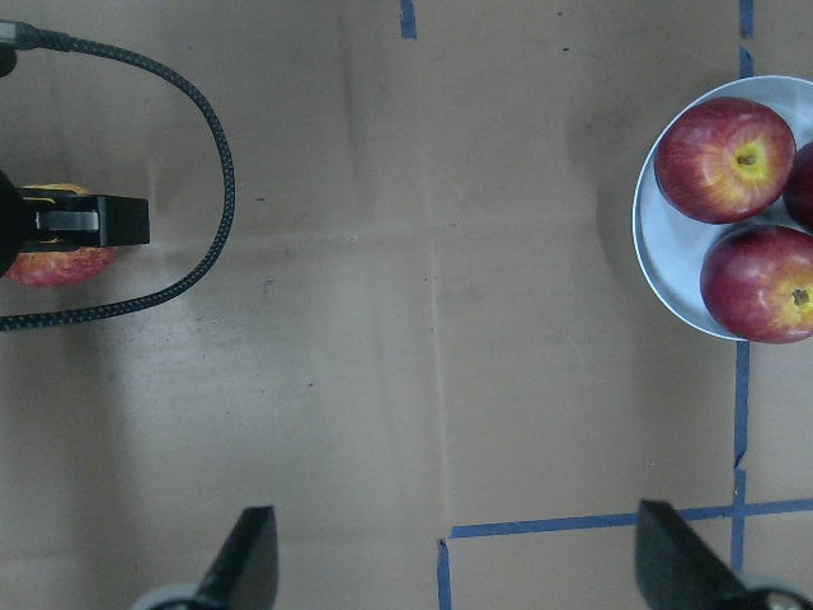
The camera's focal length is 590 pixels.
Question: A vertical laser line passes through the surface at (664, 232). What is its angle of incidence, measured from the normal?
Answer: 2°

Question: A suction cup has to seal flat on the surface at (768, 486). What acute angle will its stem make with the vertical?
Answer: 0°

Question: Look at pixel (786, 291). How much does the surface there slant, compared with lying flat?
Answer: 14°

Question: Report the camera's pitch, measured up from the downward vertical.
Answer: 9°

